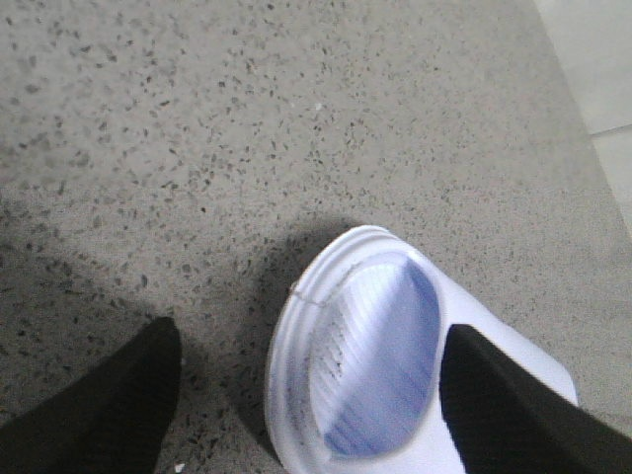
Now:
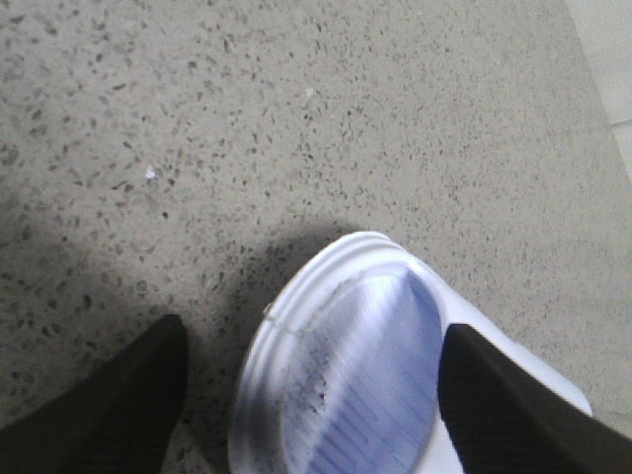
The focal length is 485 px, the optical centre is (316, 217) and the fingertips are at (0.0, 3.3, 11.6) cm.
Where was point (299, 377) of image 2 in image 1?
[321, 344]
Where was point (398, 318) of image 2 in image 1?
[400, 301]
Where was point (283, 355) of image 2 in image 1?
[310, 322]
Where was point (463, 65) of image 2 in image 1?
[451, 82]
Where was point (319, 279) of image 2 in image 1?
[335, 262]
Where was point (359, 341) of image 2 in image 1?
[368, 319]
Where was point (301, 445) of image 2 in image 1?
[324, 403]
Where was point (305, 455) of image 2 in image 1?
[327, 412]
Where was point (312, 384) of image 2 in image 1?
[331, 352]
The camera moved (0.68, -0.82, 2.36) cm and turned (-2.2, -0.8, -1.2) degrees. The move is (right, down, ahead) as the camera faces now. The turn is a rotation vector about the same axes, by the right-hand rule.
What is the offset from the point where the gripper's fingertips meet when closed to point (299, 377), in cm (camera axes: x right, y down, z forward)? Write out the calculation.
In image 1: (321, 344)
Lens distortion: small
Corrected for the turn = (321, 344) rotated by (2.2, 0.8, 1.2) degrees = (325, 324)
Shift in y = 324 − 377 = -53 px
Pixels from centre = 324 − 217 = 107 px
Depth = (focal length × move down − pixels from centre × move ahead) ÷ shift = (485 × (-0.82) − 107 × 2.36) ÷ (-53) = (-397.7 − 252.52) ÷ (-53) = -650.22 ÷ (-53) = 12.3 cm
Right of the camera = (x − centre x) × depth ÷ focal length = (299 − 316) × 12.3 ÷ 485 = -0.4 cm
Down from the camera = (y − centre y) × depth ÷ focal length = (377 − 217) × 12.3 ÷ 485 = 4.1 cm
From the fingertips = (right, down, depth) − fingertips = (-0.4, 4.1, 12.3) − (0.0, 3.3, 11.6) = (-0.4, 0.8, 0.7) cm
Between the fingers? yes
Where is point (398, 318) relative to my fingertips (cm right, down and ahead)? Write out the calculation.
In image 1: (400, 301)
Lens distortion: small
Corrected for the turn = (400, 301) rotated by (2.2, 0.8, 1.2) degrees = (405, 284)
Shift in y = 284 − 318 = -34 px
Pixels from centre = 284 − 217 = 67 px
Depth = (focal length × move down − pixels from centre × move ahead) ÷ shift = (485 × (-0.82) − 67 × 2.36) ÷ (-34) = (-397.7 − 158.12) ÷ (-34) = -555.82 ÷ (-34) = 16.3 cm
Right of the camera = (x − centre x) × depth ÷ focal length = (398 − 316) × 16.3 ÷ 485 = 2.8 cm
Down from the camera = (y − centre y) × depth ÷ focal length = (318 − 217) × 16.3 ÷ 485 = 3.4 cm
From the fingertips = (right, down, depth) − fingertips = (2.8, 3.4, 16.3) − (0.0, 3.3, 11.6) = (2.8, 0.1, 4.7) cm
Between the fingers? no
